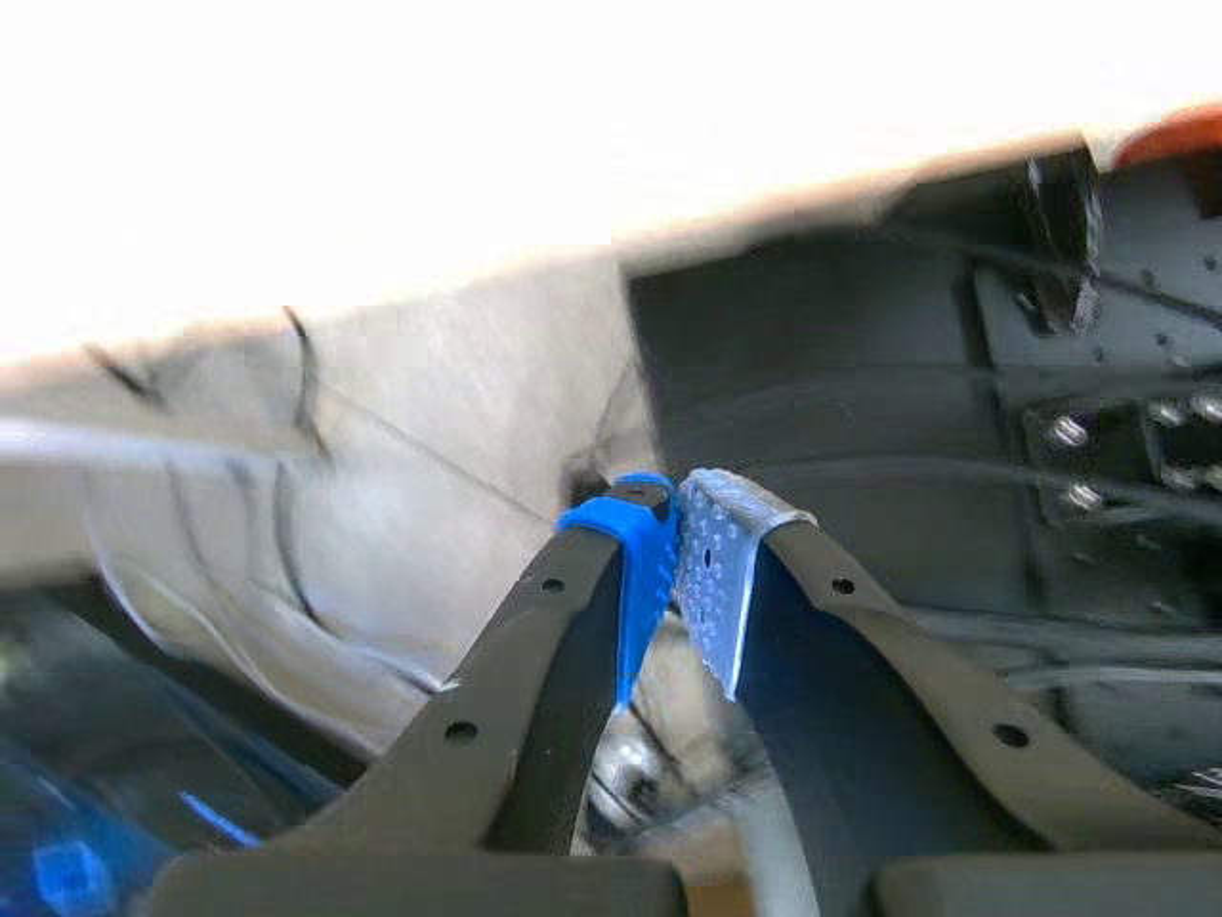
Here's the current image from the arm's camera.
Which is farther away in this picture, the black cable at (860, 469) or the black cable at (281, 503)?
black cable at (281, 503)
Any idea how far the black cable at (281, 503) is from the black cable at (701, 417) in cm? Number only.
69
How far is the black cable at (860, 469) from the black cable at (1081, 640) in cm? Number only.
12
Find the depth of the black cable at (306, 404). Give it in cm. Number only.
88
